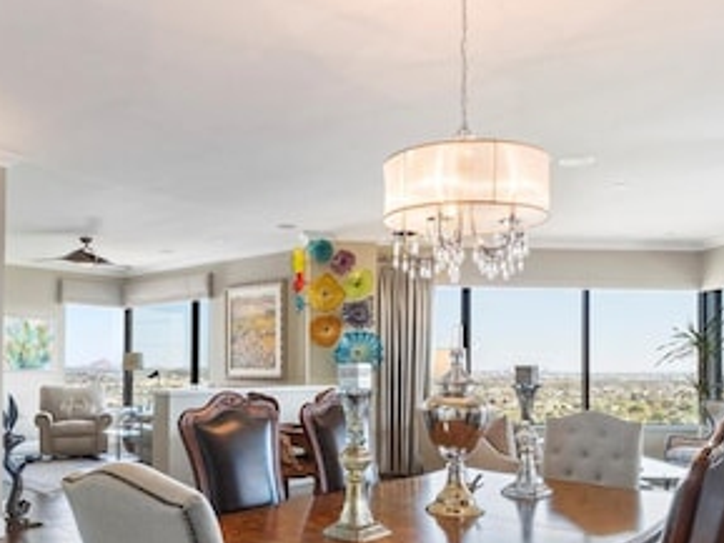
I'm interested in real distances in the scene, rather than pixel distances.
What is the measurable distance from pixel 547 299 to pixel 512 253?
15.9ft

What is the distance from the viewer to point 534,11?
281 centimetres

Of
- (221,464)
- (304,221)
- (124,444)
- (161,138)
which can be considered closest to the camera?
(221,464)

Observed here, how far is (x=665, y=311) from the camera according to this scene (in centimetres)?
791

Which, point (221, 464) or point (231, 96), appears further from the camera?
point (231, 96)

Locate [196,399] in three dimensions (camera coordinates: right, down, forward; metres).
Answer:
(-1.39, 1.07, 5.46)

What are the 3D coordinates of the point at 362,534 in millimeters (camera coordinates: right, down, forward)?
(-5, 755, 1865)

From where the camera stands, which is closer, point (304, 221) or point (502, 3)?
point (502, 3)

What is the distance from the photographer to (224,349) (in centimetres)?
823

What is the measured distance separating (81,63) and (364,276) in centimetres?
442

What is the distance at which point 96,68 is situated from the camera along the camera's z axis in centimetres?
320

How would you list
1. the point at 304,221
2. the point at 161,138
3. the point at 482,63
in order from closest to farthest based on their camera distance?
the point at 482,63, the point at 161,138, the point at 304,221

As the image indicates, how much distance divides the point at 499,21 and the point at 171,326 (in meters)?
7.52

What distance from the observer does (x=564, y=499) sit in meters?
2.54

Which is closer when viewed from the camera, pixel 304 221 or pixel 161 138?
pixel 161 138

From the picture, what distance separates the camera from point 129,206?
19.4ft

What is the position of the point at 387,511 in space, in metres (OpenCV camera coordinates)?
(0.08, 0.84, 2.28)

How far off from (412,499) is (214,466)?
755 millimetres

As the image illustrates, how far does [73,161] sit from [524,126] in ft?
9.53

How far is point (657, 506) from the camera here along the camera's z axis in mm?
2444

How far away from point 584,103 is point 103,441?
6.88 meters

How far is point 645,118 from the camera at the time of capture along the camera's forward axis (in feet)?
13.2

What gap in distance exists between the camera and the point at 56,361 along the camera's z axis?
907 centimetres
